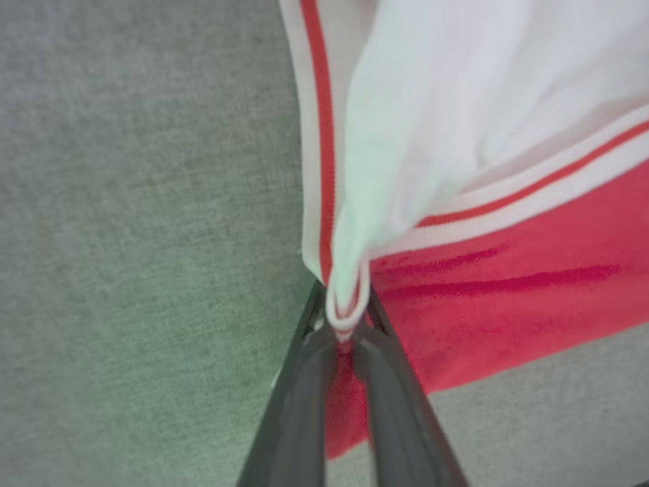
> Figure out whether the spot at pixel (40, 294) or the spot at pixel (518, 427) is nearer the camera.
The spot at pixel (40, 294), it seems.
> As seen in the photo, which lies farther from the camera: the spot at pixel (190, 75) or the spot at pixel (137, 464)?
That would be the spot at pixel (137, 464).
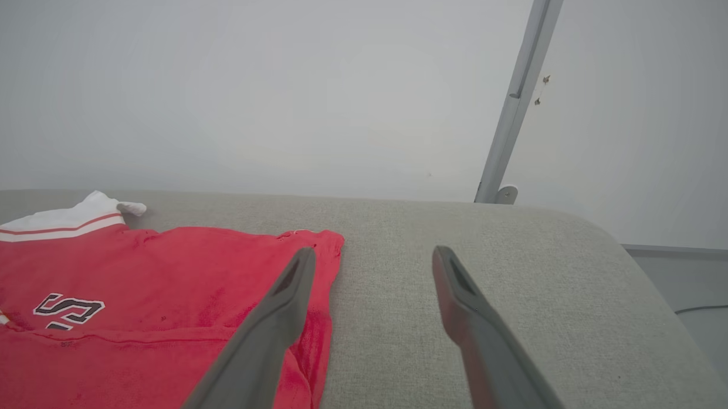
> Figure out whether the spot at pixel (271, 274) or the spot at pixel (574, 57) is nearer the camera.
The spot at pixel (271, 274), it seems.
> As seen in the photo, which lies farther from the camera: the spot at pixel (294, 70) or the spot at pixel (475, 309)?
That would be the spot at pixel (294, 70).
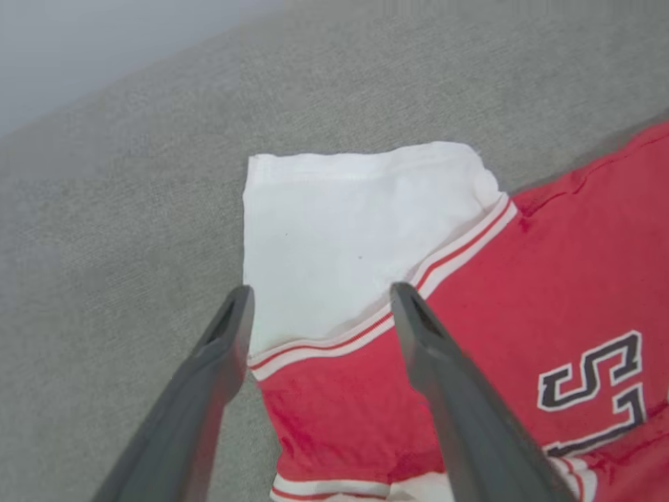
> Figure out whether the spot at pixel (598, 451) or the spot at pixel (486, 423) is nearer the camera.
The spot at pixel (486, 423), it seems.
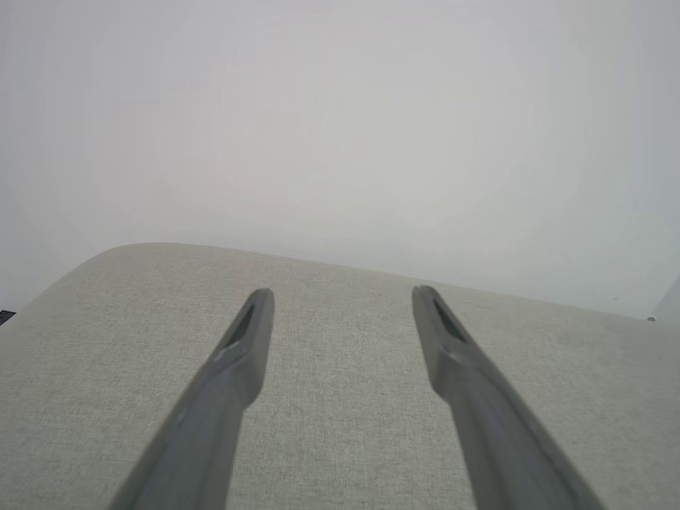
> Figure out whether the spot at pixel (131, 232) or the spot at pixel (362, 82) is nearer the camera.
The spot at pixel (362, 82), it seems.
